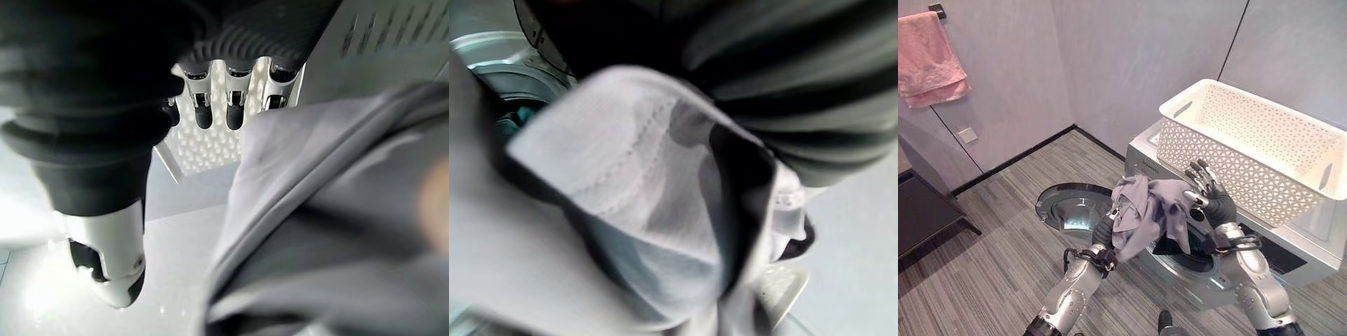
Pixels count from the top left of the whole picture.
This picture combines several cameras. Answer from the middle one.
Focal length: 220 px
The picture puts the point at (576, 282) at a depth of 6cm.
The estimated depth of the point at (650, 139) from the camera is 6cm.
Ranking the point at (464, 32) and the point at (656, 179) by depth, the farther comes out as the point at (464, 32).
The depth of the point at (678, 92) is 6cm.
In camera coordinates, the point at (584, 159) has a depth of 6cm.
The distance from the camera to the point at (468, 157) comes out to 8cm.
